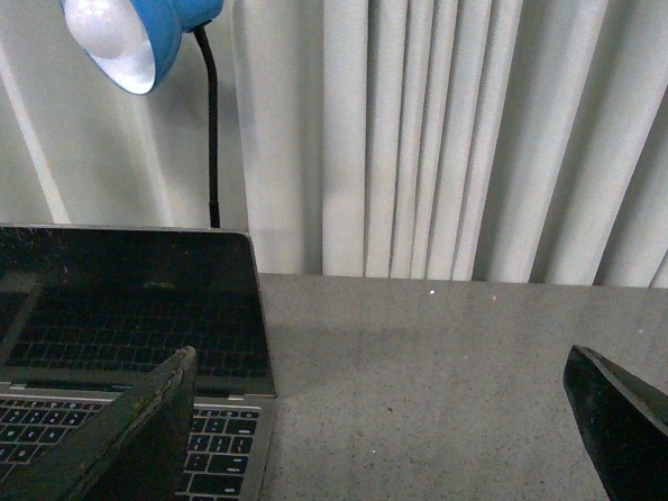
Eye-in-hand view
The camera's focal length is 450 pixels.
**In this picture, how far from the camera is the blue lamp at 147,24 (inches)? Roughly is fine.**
The camera is 14 inches from the blue lamp at 147,24.

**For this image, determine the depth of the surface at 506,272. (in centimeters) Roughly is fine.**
About 63 centimeters.

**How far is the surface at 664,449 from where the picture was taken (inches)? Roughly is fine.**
Its depth is about 3 inches.

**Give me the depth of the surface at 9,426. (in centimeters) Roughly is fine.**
Depth: 41 centimeters.

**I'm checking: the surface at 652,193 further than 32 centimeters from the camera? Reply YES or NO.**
YES

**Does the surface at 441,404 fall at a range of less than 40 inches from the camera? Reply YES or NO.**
YES

